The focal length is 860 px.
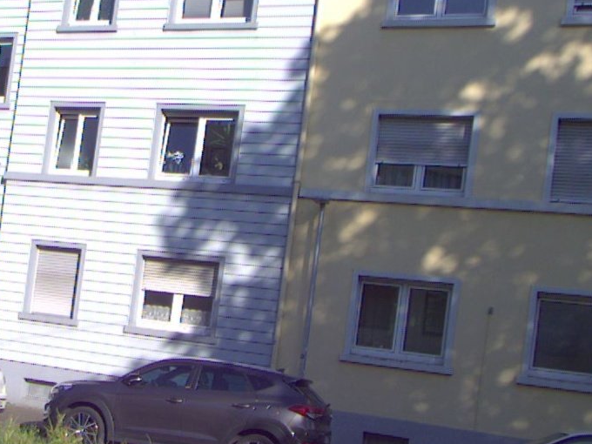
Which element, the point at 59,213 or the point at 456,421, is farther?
the point at 59,213

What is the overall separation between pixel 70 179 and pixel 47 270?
192 cm

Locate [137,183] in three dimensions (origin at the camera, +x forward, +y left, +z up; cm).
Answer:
(1761, 321, 80)

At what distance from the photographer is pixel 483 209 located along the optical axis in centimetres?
1638

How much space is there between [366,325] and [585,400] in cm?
385

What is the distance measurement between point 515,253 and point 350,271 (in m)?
2.79

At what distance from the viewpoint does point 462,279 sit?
1624 cm

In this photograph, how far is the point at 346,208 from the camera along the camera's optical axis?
16847 millimetres

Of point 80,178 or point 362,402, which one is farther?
point 80,178

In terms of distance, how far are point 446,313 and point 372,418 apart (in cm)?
228

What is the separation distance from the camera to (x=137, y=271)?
1731 cm

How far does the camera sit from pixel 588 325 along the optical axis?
16.0 meters

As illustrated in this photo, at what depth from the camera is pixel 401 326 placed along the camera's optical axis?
54.0 ft

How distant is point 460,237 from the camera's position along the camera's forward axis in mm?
16410

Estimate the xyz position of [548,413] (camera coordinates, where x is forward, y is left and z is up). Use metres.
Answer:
(15.64, -4.21, -3.19)

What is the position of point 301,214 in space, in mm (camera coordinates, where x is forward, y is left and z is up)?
(16961, -63, 117)

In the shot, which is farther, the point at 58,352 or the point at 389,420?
the point at 58,352

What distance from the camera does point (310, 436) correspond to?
12020mm

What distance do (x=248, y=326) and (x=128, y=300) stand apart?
8.38 feet

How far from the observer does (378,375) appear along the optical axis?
16168 millimetres

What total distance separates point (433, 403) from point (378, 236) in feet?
10.1
